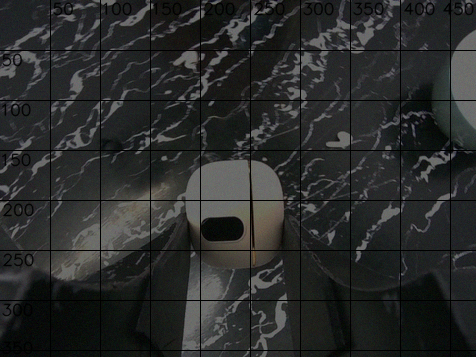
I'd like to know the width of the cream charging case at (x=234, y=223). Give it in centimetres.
4.3
